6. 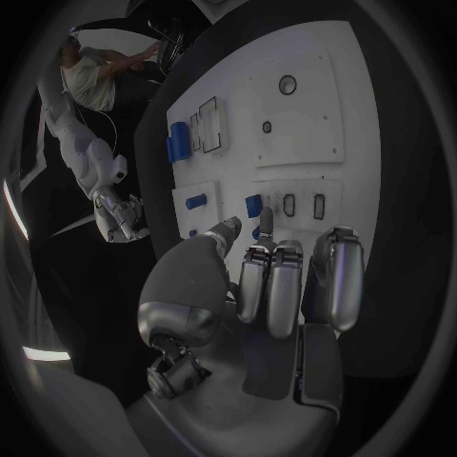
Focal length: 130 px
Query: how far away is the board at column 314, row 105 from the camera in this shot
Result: Approx. 3.7 inches
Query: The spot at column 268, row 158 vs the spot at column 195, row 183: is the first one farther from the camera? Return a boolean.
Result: False
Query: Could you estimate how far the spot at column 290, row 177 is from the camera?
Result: Approx. 5.5 inches
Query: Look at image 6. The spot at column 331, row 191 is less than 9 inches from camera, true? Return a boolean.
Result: True
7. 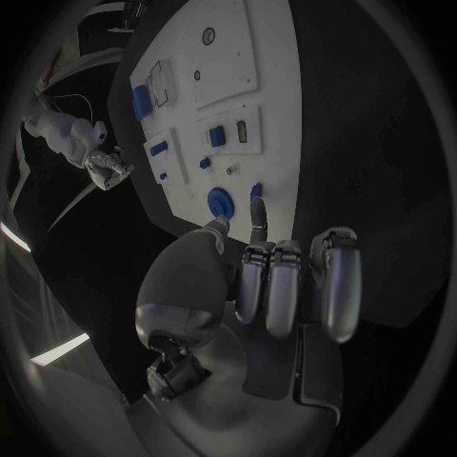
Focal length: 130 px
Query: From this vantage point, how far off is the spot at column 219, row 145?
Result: Approx. 6.4 inches
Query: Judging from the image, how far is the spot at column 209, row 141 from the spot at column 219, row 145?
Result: Approx. 1.3 inches
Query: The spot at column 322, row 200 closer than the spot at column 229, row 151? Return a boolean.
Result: True
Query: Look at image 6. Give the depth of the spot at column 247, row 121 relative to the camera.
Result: Approx. 5.9 inches
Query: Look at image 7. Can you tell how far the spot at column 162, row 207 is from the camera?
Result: Approx. 17.4 inches
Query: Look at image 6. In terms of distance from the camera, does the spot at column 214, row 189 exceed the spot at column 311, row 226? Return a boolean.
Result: True
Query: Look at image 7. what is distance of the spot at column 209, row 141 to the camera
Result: Approx. 7.2 inches
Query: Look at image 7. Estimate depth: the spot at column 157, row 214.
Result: Approx. 20.2 inches
